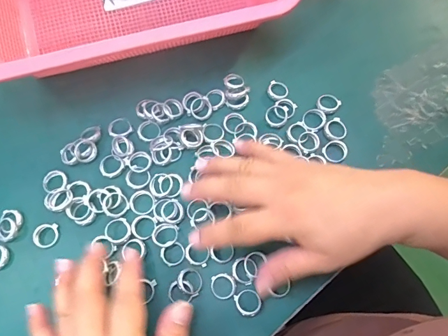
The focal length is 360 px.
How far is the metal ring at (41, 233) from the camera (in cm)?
31.0
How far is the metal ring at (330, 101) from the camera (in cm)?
34.4
